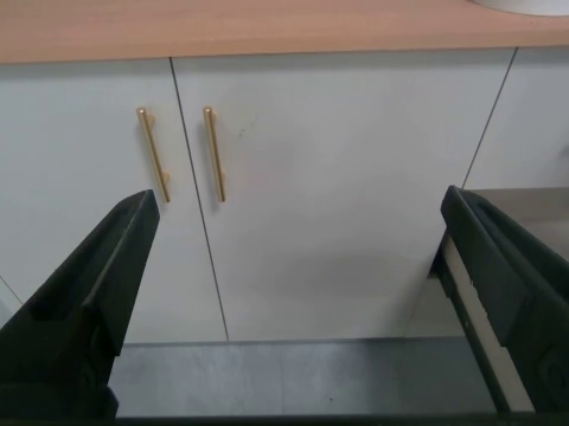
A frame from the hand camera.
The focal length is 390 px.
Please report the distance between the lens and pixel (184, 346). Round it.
99 centimetres.
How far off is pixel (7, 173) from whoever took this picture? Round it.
53 centimetres.
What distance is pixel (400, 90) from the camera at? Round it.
48 centimetres.
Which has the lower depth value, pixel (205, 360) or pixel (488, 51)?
Pixel (488, 51).
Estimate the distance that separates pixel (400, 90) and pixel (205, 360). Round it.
80 centimetres.
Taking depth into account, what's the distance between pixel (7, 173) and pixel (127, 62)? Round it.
26 centimetres.
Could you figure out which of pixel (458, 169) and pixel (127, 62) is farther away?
Pixel (458, 169).
